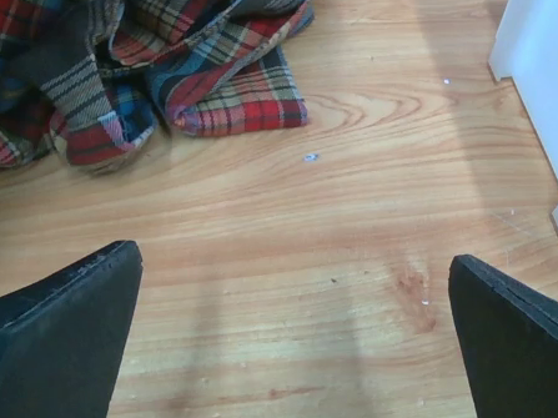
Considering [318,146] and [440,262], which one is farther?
[318,146]

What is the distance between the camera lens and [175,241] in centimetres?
23.9

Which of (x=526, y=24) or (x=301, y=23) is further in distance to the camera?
(x=301, y=23)

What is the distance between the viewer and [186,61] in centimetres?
26.0

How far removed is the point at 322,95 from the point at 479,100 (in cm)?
7.9

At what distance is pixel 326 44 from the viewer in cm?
28.9

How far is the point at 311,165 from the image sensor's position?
0.253m

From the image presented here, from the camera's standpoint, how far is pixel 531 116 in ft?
0.828

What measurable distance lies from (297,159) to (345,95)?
0.148 feet

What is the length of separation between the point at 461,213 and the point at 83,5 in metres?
0.186

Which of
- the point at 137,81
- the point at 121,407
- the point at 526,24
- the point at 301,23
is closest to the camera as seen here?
the point at 121,407

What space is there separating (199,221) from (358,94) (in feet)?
0.340

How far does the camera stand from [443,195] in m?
0.240

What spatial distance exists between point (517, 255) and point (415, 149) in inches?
2.63

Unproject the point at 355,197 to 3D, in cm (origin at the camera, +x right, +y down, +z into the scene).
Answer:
(3.5, -0.5, 24.3)

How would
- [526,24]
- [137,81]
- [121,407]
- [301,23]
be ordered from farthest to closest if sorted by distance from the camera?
[301,23] > [137,81] > [526,24] > [121,407]

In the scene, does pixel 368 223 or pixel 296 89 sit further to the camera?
pixel 296 89

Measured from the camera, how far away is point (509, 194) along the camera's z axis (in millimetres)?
238

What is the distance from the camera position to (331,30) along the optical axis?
11.59 inches

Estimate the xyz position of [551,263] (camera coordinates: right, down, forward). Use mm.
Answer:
(114, 23, 221)

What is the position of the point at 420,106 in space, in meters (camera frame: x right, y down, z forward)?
(0.070, -0.051, 0.265)

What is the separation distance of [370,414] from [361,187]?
3.83 inches

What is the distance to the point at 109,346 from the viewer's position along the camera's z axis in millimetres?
131
